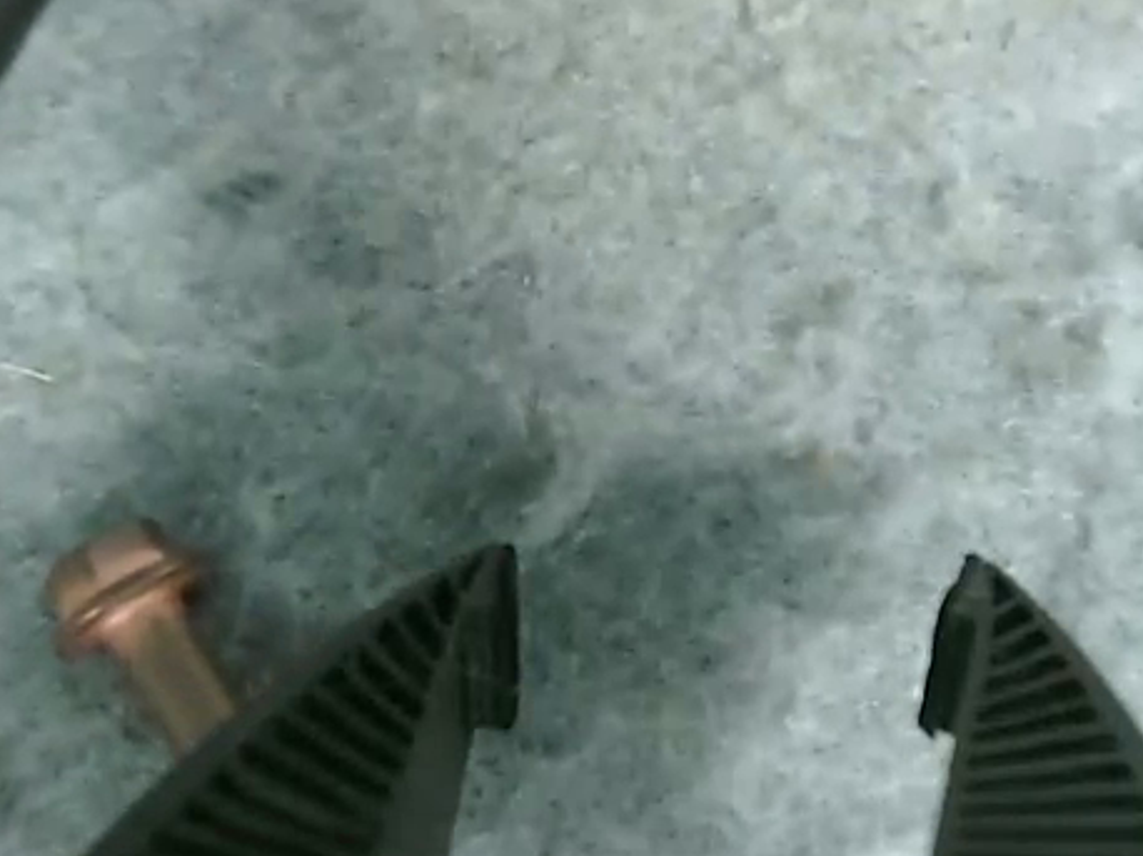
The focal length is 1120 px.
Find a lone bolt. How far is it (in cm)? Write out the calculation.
Pixel: (153, 632)
Edges: (73, 554), (225, 687)
Span in the image = √((225 - 73)² + (687 - 554)²) = 202 px
Physical span ≈ 2.4 cm
Depth = focal length × physical span / span in the image = 1120 × 2.4 / 202 = 13.3 cm
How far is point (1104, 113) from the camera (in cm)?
17.0
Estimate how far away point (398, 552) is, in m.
0.150
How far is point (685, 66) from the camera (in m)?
0.172
